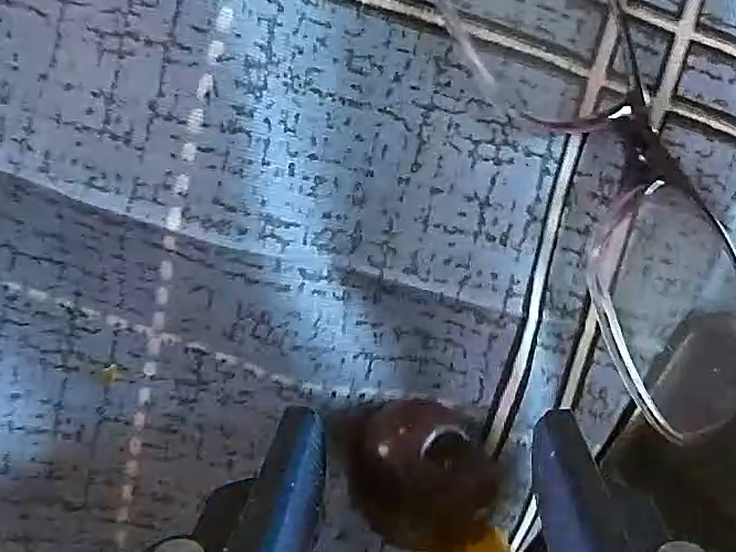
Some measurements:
**Tell me the width of the dark purple round fruit at pixel (426, 482) in the real world.
1. 2.8 cm
2. 4.8 cm**
1

**What's the range from the camera to the dark purple round fruit at pixel (426, 482)?
1. 46.0 cm
2. 11.7 cm
3. 91.5 cm
4. 23.2 cm**
2

